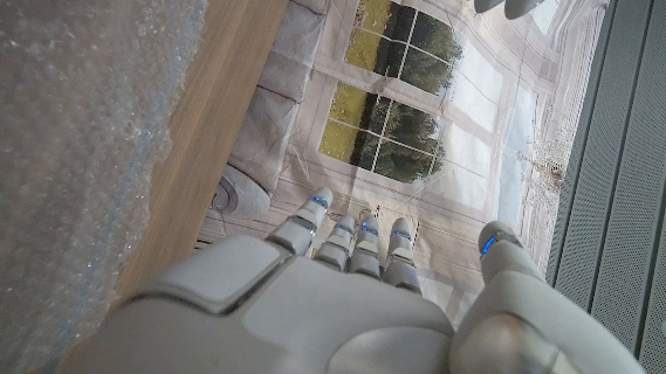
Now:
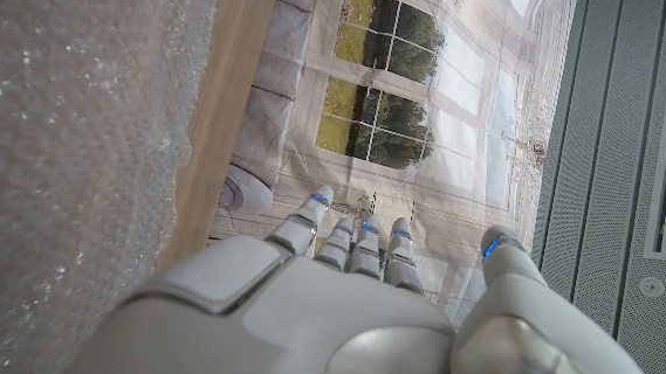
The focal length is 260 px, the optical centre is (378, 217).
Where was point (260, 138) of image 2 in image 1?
[261, 140]
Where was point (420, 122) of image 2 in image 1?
[431, 134]
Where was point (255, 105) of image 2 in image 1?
[259, 106]
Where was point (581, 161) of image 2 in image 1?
[599, 189]
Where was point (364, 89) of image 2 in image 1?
[374, 97]
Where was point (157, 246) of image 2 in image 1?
[121, 248]
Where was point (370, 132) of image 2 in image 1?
[377, 142]
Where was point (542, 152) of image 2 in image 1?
[560, 176]
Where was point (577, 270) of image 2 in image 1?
[592, 304]
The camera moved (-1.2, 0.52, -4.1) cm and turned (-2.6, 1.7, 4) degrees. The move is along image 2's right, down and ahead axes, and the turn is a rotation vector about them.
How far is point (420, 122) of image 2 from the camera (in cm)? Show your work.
In image 1: (431, 134)
Lens distortion: small, but non-square pixels can throw off triangulation
Estimated depth ≈ 62.1 cm
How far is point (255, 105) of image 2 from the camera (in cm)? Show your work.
In image 1: (259, 106)
Lens distortion: small, but non-square pixels can throw off triangulation
Estimated depth ≈ 55.8 cm
